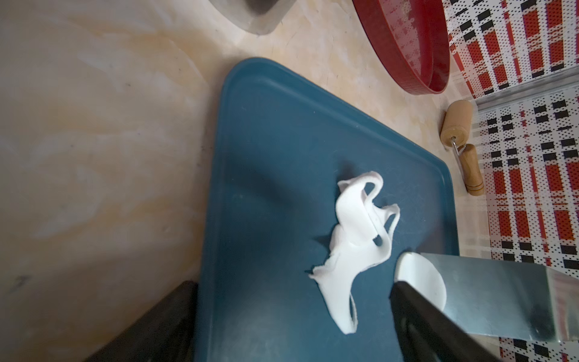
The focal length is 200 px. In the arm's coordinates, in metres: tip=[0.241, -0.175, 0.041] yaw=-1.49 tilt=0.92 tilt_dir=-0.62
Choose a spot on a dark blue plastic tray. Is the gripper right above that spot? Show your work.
Dark blue plastic tray: at (296, 141)
Spot straight below the gripper: (263, 281)
Error right in the picture ≈ 0.023 m
Error up in the picture ≈ 0.081 m
Picture right, in the arm's axes = (cos(yaw), sin(yaw)) = (cos(-1.49), sin(-1.49)) = (0.081, -0.997)
Picture up, in the arm's axes = (-sin(yaw), cos(yaw)) = (0.997, 0.081)
Move = error right · picture right + error up · picture up = 0.023 · (0.081, -0.997) + 0.081 · (0.997, 0.081) = (0.083, -0.016) m
Target = tip + move = (0.241, -0.175) + (0.083, -0.016) = (0.324, -0.191) m
Distance to move = √(0.083² + (-0.016)²) = 0.085 m
Lined up (within 0.02 m)? 0.085 ≥ 0.02, so no
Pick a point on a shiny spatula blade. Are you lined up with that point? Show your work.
Shiny spatula blade: at (509, 299)
Spot straight below the gripper: (263, 281)
Error right in the picture ≈ 0.219 m
Error up in the picture ≈ -0.038 m
Picture right, in the arm's axes = (cos(yaw), sin(yaw)) = (cos(-1.49), sin(-1.49)) = (0.081, -0.997)
Picture up, in the arm's axes = (-sin(yaw), cos(yaw)) = (0.997, 0.081)
Move = error right · picture right + error up · picture up = 0.219 · (0.081, -0.997) + (-0.038) · (0.997, 0.081) = (-0.020, -0.221) m
Target = tip + move = (0.241, -0.175) + (-0.020, -0.221) = (0.221, -0.396) m
Distance to move = √((-0.020)² + (-0.221)²) = 0.222 m
Lined up (within 0.02 m)? 0.222 ≥ 0.02, so no
